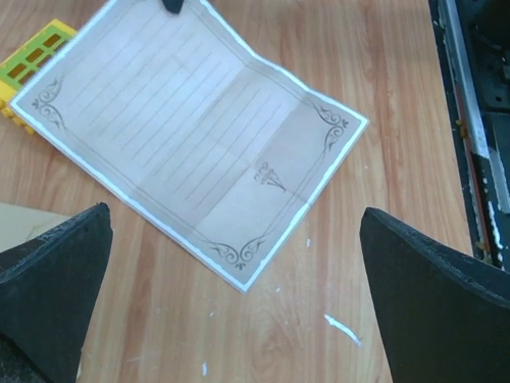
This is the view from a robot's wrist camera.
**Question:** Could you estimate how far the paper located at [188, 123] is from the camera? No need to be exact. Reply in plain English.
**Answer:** The paper located at [188, 123] sits about 16 inches away.

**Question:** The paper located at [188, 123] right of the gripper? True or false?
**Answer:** False

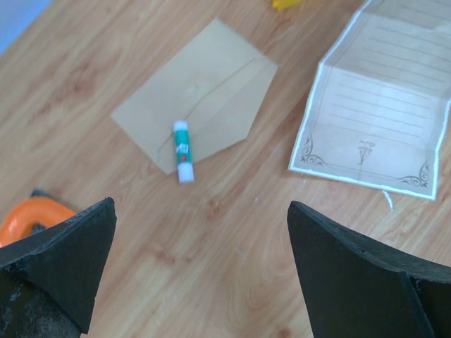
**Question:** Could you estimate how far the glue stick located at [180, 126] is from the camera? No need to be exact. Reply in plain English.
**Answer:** The glue stick sits about 16 inches away.

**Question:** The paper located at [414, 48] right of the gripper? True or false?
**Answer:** True

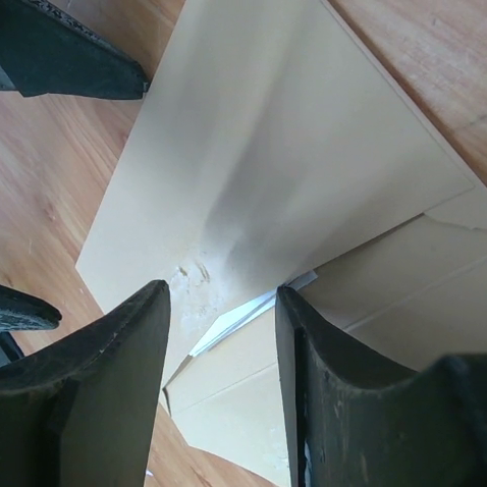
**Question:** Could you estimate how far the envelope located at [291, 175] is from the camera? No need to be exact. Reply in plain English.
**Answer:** The envelope located at [291, 175] sits about 5 inches away.

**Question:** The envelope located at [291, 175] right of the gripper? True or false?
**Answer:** True

